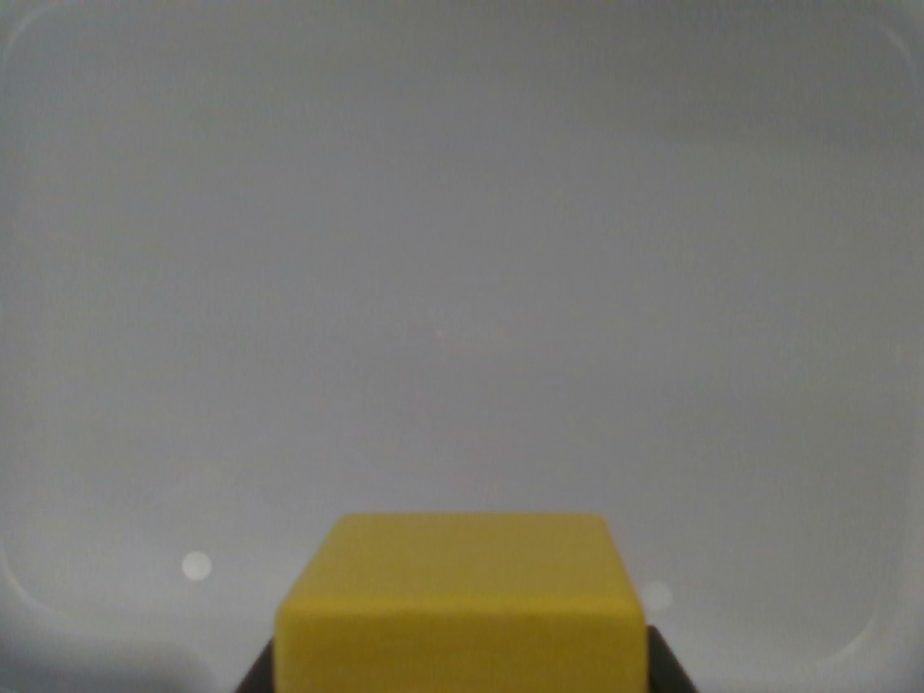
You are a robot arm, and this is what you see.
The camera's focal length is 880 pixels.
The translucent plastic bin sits forty-seven centimetres from the camera.
